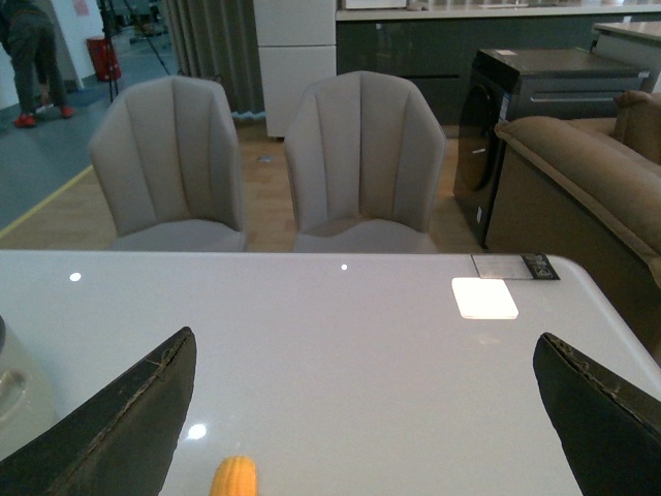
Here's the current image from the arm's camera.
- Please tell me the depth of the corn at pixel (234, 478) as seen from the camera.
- about 0.369 metres
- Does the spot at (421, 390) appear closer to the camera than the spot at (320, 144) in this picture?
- yes
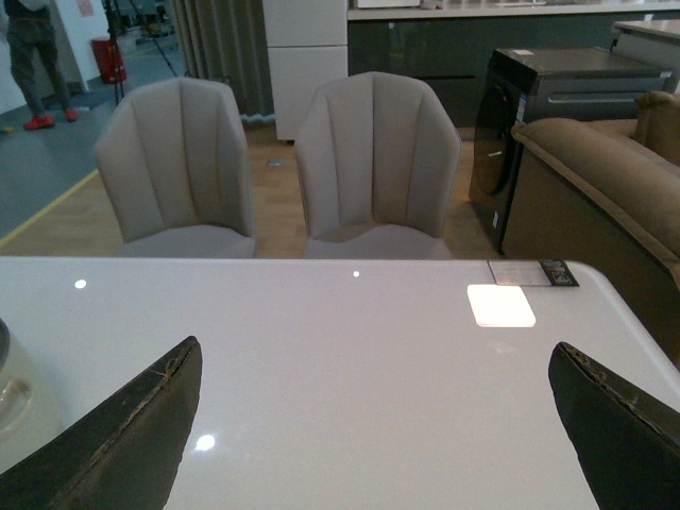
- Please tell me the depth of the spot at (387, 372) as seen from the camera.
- about 0.564 metres
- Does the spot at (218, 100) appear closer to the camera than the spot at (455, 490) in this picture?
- no
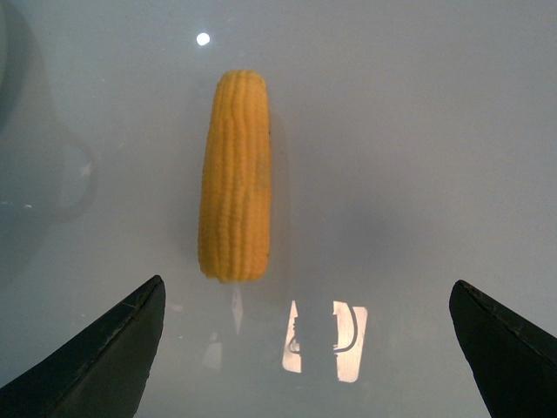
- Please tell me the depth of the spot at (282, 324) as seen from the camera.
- about 0.267 metres
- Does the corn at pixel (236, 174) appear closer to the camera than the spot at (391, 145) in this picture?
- yes
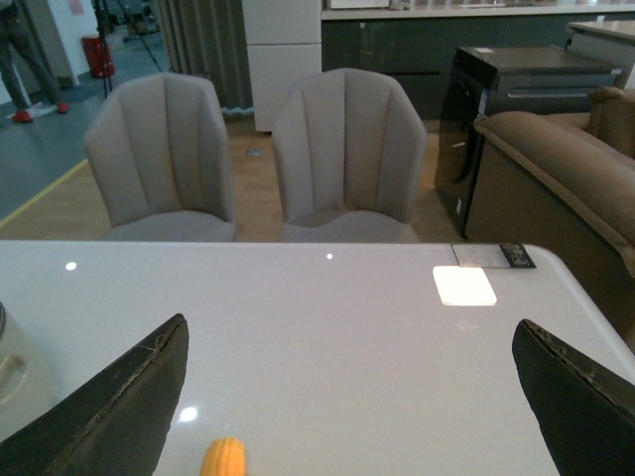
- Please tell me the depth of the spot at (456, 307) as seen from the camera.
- about 0.630 metres
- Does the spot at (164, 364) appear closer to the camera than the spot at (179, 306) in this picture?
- yes
